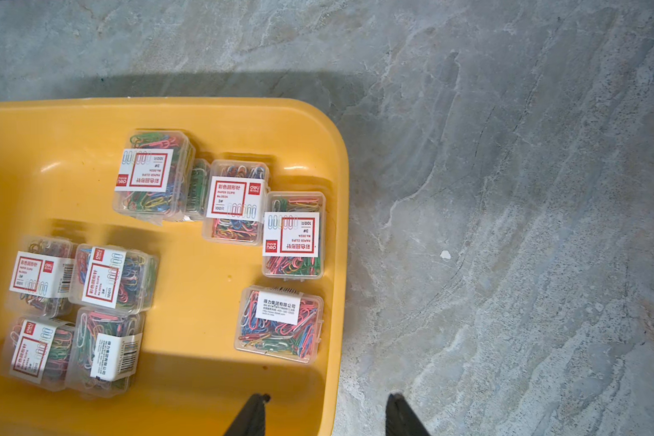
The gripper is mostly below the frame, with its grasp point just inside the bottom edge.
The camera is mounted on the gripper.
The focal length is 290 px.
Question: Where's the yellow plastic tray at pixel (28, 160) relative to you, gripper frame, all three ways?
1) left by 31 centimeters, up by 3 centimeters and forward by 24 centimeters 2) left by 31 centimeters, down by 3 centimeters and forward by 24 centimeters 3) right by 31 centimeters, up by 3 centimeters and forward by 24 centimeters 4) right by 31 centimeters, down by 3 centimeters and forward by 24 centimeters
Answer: 1) left by 31 centimeters, up by 3 centimeters and forward by 24 centimeters

